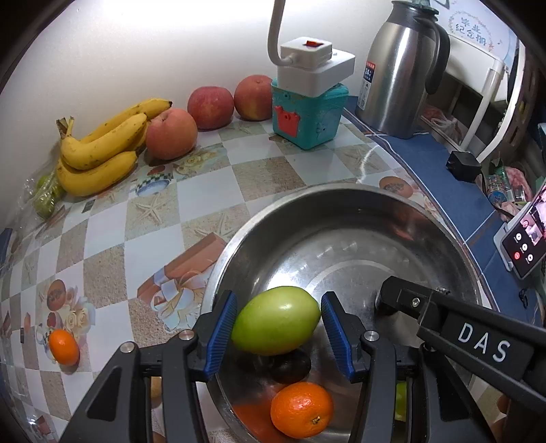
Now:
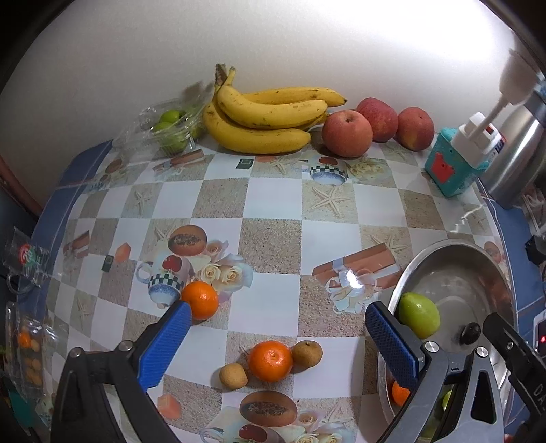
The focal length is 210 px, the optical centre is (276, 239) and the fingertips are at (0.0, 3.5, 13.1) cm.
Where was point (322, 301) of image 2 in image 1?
[151, 323]
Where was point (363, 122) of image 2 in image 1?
[178, 114]
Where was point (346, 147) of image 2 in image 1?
[165, 148]
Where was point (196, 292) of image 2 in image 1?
[55, 339]
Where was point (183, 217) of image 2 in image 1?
[51, 274]
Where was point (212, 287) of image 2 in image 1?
[72, 333]
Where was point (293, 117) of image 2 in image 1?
[113, 142]
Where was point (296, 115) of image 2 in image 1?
[116, 139]
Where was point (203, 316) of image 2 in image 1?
[67, 362]
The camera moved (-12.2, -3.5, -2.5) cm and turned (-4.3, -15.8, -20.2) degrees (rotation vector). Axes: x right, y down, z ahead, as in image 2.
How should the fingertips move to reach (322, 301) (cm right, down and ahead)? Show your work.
Same point in image 1: (151, 323)
Lens distortion: too large to triangulate
Depth by eye ~ 19.5 cm
Right of the camera ~ 4.5 cm
Down from the camera ~ 6.0 cm
From the fingertips = (right, down, depth) - fingertips = (4.5, 6.0, 19.5) - (0.0, 3.5, 13.1) = (4.5, 2.5, 6.4) cm
If I closed now, would that point be between the fingertips? no
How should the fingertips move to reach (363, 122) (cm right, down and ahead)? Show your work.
Same point in image 1: (178, 114)
Lens distortion: too large to triangulate
Depth by eye ~ 23.7 cm
Right of the camera ~ 11.9 cm
Down from the camera ~ -16.1 cm
From the fingertips = (right, down, depth) - fingertips = (11.9, -16.1, 23.7) - (0.0, 3.5, 13.1) = (11.9, -19.6, 10.6) cm
If I closed now, would that point be between the fingertips? no
